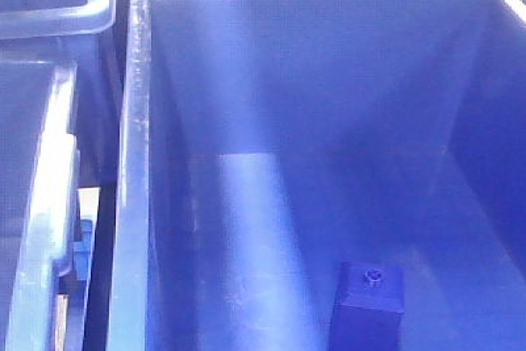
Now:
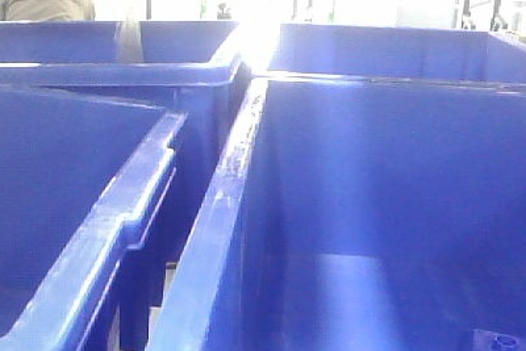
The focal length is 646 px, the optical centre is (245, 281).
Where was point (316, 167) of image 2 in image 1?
[207, 77]
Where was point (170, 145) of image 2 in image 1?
[69, 126]
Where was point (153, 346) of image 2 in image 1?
out of view
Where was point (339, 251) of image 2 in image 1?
[238, 151]
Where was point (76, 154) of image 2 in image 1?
out of view
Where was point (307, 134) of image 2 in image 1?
[195, 47]
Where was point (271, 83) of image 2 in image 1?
[153, 2]
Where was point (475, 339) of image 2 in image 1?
[350, 276]
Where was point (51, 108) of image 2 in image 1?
out of view
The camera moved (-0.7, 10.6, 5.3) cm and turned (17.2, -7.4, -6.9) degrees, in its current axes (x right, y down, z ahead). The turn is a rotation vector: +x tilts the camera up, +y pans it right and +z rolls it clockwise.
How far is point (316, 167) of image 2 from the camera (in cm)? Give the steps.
Match in image 1: (207, 77)
Lens distortion: small
Without the rotation = (207, 77) rotated by (-17.2, 7.4, 6.9) degrees = (303, 279)
Shift in y = 279 - 167 = 112 px
Pixels from centre = 279 - 281 = -2 px
Depth = (focal length * move down - pixels from centre * move ahead) / shift = (646 * 10.6 - (-2) * 5.3) / 112 = (6847.6 - (-10.6)) / 112 = 6858.2 / 112 = 61.2 cm
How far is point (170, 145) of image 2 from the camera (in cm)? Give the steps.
Match in image 1: (69, 126)
Lens distortion: small
Without the rotation = (69, 126) rotated by (-17.2, 7.4, 6.9) degrees = (167, 310)
Shift in y = 310 - 145 = 165 px
Pixels from centre = 310 - 281 = 29 px
Depth = (focal length * move down - pixels from centre * move ahead) / shift = (646 * 10.6 - 29 * 5.3) / 165 = (6847.6 - 153.7) / 165 = 6693.9 / 165 = 40.6 cm
